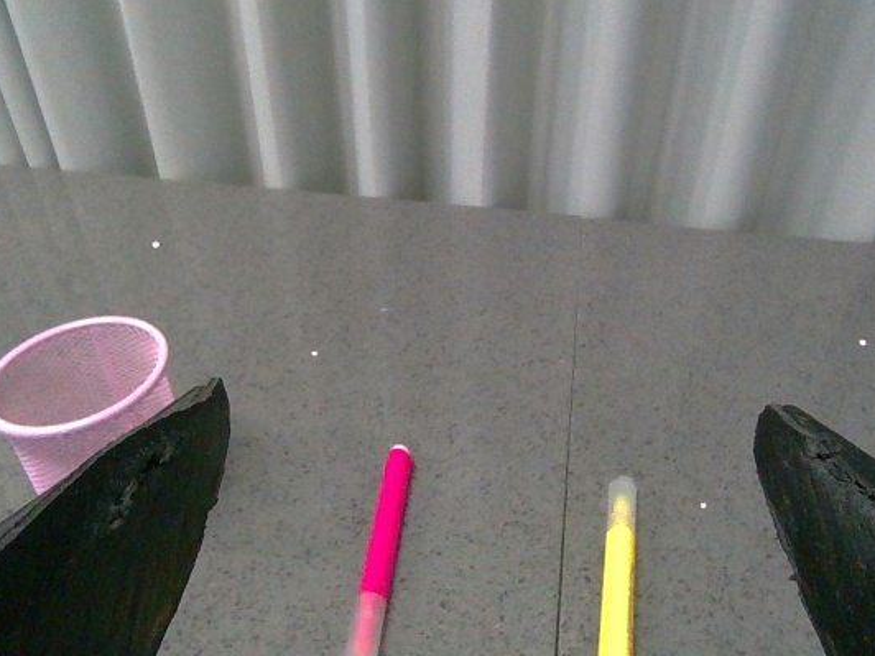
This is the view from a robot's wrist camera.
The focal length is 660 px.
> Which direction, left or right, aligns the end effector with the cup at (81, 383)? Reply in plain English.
With the gripper as reference, the cup at (81, 383) sits to the left.
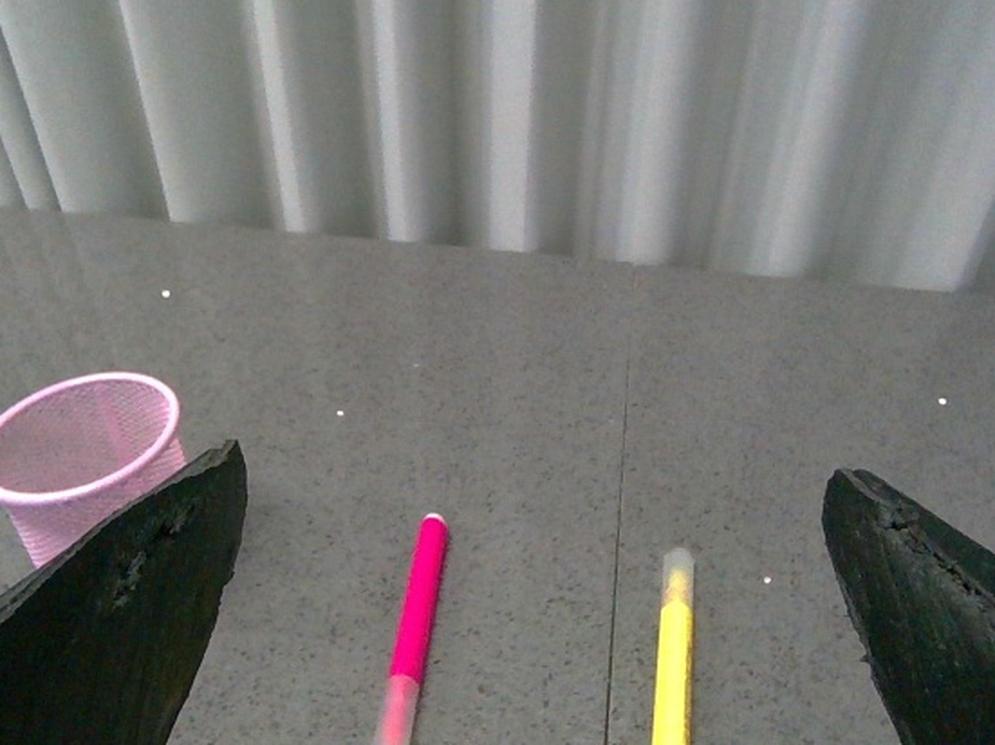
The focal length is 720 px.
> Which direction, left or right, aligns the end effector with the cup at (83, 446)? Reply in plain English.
With the gripper as reference, the cup at (83, 446) sits to the left.
